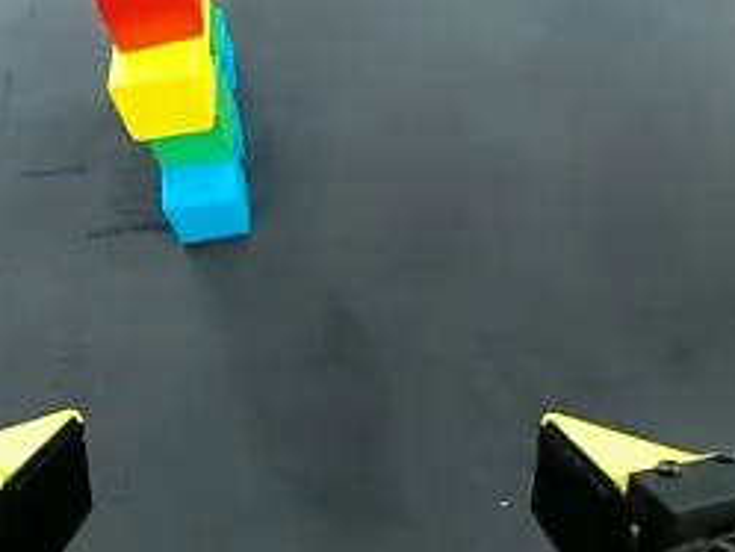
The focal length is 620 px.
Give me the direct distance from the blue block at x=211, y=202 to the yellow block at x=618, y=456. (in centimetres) 18.5 centimeters.
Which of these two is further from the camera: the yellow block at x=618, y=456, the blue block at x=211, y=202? The blue block.
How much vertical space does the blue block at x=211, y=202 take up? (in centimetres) 3.3 centimeters.
